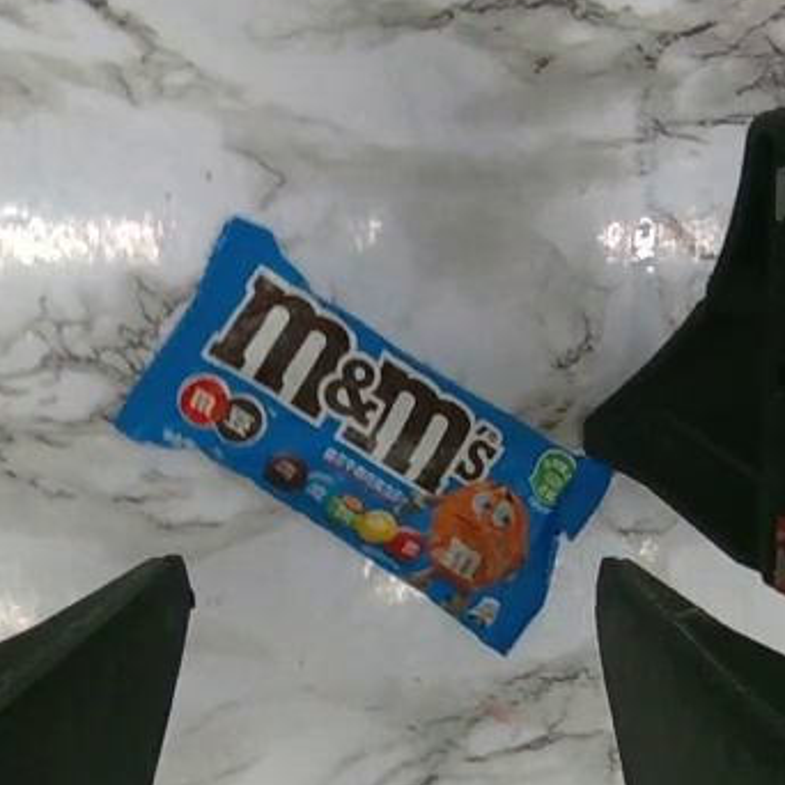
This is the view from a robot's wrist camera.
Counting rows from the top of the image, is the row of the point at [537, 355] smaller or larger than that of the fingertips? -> Smaller
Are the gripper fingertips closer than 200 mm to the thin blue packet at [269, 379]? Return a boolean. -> True
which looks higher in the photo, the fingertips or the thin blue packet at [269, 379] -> The thin blue packet at [269, 379]
